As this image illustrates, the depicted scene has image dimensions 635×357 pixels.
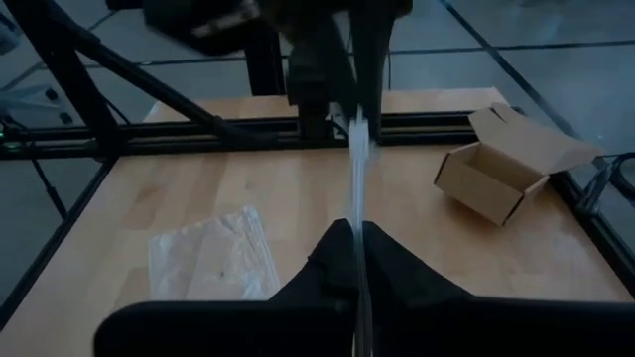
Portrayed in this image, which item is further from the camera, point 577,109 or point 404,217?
point 577,109

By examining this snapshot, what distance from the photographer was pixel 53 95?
2044 mm

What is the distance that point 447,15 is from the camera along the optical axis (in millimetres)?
3006

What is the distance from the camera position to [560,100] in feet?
6.41

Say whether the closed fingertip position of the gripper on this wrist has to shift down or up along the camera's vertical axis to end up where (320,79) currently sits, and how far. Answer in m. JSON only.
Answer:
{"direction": "up", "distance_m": 0.165}

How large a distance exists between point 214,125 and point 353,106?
1.437 feet

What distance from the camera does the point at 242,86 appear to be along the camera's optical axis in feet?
6.97

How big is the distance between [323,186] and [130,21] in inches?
140.17

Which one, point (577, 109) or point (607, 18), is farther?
point (607, 18)

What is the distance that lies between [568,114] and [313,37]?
2.24m

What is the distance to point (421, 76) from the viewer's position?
87.10 inches

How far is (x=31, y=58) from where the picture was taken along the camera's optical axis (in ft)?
8.12

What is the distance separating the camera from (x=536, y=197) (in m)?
0.47

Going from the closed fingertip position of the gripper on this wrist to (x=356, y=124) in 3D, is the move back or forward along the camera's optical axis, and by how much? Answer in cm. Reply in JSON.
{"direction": "forward", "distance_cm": 4.1}

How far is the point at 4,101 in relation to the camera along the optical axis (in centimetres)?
185.1

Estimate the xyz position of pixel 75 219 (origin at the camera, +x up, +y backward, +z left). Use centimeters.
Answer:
(-5.9, -47.5, 36.4)

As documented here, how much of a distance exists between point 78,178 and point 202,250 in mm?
312

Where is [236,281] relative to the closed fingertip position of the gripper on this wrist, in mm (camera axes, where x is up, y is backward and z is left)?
(-105, -285, 113)

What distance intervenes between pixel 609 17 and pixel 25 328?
13.351 ft

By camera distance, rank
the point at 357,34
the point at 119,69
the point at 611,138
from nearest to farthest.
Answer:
the point at 357,34, the point at 119,69, the point at 611,138

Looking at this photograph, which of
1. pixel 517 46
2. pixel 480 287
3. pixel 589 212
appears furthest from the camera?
pixel 517 46

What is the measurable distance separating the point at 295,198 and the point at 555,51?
9.275ft

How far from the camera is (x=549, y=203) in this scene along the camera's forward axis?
463mm

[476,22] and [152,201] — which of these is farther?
[476,22]

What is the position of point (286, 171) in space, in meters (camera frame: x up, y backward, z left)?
(0.015, -0.531, 0.056)

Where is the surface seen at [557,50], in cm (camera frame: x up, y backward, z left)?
(98.9, -242.3, -179.7)

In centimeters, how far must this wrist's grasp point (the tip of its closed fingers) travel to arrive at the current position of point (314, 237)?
33.4
